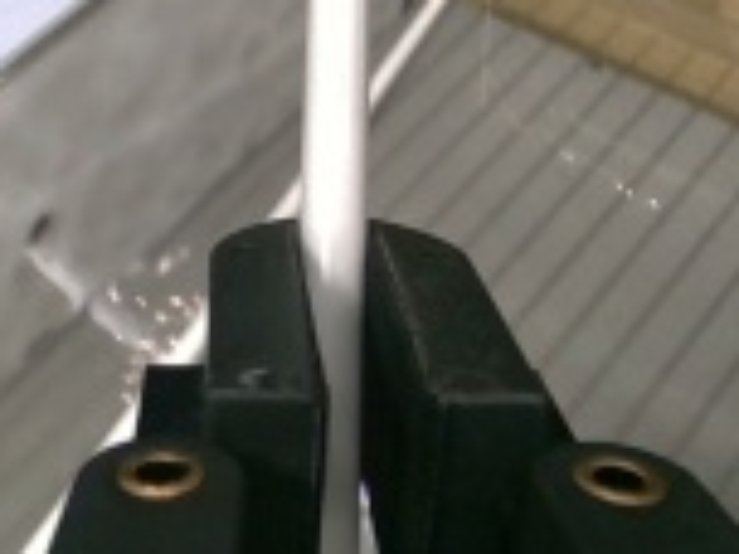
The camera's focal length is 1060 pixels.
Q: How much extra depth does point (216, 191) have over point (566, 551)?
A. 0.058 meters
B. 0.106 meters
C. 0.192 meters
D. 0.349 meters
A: C
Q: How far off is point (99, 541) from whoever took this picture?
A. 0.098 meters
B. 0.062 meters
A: B
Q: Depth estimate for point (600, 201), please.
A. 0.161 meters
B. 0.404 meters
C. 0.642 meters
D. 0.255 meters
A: D
